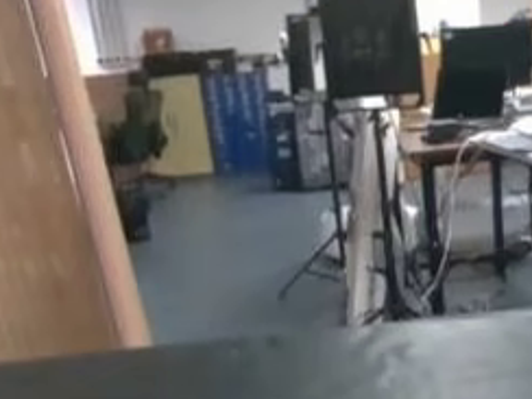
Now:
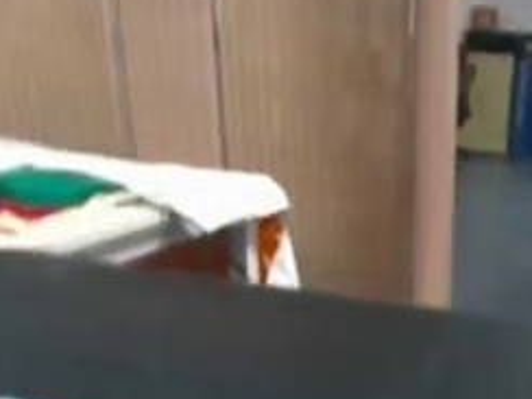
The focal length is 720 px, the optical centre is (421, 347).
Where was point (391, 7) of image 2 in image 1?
[12, 52]
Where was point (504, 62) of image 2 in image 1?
[190, 83]
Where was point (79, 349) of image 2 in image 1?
out of view
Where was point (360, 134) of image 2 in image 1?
[15, 187]
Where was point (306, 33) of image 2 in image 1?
out of view
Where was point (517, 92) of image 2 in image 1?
[211, 111]
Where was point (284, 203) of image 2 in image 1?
out of view
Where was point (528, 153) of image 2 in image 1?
[236, 169]
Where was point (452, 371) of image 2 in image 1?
out of view
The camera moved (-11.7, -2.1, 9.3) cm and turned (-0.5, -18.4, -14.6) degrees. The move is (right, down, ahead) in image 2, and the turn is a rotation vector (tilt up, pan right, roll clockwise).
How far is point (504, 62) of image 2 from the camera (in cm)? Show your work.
In image 1: (190, 83)
Lens distortion: small
Without the rotation = (190, 83) rotated by (0.5, 18.4, 14.6) degrees = (497, 66)
Shift in x = 497 - 504 = -7 px, too small to triangulate
Depth by eye ~ 641.1 cm
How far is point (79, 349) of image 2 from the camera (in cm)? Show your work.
In image 1: out of view, so can't triangulate
Depth by eye ~ 52.3 cm
